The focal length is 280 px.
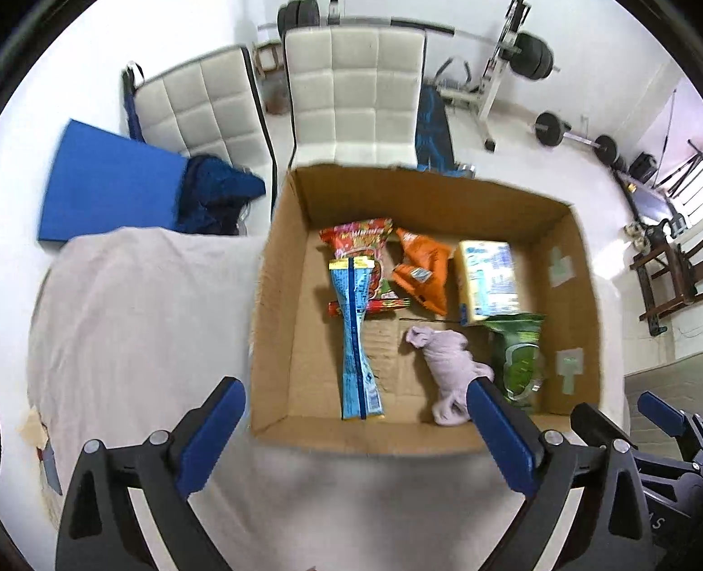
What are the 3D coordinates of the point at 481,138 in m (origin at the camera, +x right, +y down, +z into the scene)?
(0.829, -0.958, 1.458)

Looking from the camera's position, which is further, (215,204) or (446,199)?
(215,204)

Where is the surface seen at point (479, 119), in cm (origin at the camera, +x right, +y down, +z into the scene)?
(85.0, -112.5, 147.7)

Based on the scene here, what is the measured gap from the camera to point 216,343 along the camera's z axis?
30.3 centimetres

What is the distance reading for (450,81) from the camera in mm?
1419

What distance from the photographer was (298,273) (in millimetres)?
308

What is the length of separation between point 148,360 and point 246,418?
0.535 ft

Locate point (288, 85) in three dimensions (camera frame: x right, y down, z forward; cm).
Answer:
(-18.0, -57.7, 62.8)

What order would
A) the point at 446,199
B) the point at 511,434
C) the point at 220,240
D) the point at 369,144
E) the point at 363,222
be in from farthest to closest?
1. the point at 369,144
2. the point at 220,240
3. the point at 363,222
4. the point at 446,199
5. the point at 511,434

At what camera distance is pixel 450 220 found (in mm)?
315

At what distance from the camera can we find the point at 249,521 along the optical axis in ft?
0.729

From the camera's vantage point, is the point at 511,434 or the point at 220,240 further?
the point at 220,240

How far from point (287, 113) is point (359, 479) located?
1.902 m

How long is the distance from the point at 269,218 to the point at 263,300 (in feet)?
1.882

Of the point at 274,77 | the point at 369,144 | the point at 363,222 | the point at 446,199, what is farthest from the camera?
the point at 274,77

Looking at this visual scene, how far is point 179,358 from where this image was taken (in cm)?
29.4

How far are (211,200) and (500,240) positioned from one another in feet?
2.310

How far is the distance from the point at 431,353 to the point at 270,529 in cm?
28.3

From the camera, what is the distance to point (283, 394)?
262 mm

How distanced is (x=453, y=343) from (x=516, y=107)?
89.14 inches

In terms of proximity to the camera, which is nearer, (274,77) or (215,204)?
(215,204)

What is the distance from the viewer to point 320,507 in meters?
0.235

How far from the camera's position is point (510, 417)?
0.076m
